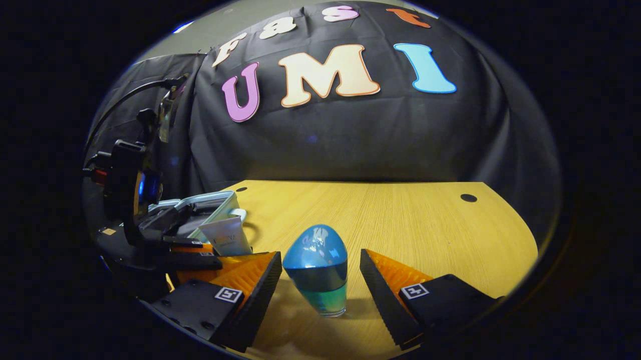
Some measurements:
Is distance camera to the surface at (x=312, y=171) smaller than 45 inches? (yes/no)
Answer:
yes
does the surface at (x=393, y=250) sit closer to the lens than the surface at (x=375, y=203) does
(yes/no)
Answer:
yes
how far is the surface at (x=402, y=155) from the surface at (x=375, y=203) in real life
Report lengths in inches. Don't use digits.
Answer:
nine inches
Is the camera more than 10 inches away from the surface at (x=402, y=155)? (yes/no)
Answer:
yes
Which has more distance from the camera: the surface at (x=211, y=167) or the surface at (x=407, y=212)?
Answer:
the surface at (x=211, y=167)
